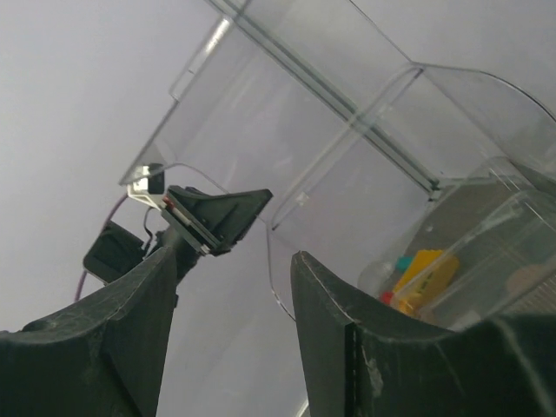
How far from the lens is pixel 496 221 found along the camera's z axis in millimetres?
633

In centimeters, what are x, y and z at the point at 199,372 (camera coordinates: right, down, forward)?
(-15.3, 31.9, 71.3)

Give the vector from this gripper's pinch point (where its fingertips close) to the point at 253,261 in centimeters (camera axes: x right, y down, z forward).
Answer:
(-3.2, 8.4, 59.5)

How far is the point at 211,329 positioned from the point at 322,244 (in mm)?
283

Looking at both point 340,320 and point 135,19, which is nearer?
point 340,320

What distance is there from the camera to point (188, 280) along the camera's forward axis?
0.700 metres

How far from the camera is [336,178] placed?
0.801 metres

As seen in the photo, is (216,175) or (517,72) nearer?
(517,72)

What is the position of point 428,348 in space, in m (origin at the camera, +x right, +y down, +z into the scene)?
(0.017, 0.016, 0.045)

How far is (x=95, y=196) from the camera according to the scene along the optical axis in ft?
2.093

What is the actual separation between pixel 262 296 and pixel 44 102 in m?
0.536

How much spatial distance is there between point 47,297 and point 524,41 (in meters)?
0.787

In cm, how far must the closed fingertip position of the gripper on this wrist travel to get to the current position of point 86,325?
8.0

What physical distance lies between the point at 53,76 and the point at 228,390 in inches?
26.33

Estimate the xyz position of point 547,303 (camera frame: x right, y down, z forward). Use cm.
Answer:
(25.8, 9.2, 38.6)

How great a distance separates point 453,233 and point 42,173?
73.1 centimetres

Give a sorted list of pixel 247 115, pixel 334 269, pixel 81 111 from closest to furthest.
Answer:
pixel 81 111 < pixel 247 115 < pixel 334 269

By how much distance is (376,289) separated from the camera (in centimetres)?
77.3

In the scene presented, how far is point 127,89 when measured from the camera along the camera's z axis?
25.73 inches

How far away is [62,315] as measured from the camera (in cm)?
7.8

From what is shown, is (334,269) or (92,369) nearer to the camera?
(92,369)

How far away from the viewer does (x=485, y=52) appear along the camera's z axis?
51.2 cm

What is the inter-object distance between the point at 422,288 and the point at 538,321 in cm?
61.8

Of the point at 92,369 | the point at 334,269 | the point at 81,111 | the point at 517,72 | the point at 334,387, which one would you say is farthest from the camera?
the point at 334,269

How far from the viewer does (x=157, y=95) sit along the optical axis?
26.48 inches

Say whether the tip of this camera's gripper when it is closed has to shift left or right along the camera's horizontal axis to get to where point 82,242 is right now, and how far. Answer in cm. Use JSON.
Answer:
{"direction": "left", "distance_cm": 32.7}

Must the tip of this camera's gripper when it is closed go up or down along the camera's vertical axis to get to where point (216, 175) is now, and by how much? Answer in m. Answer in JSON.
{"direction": "up", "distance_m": 0.082}
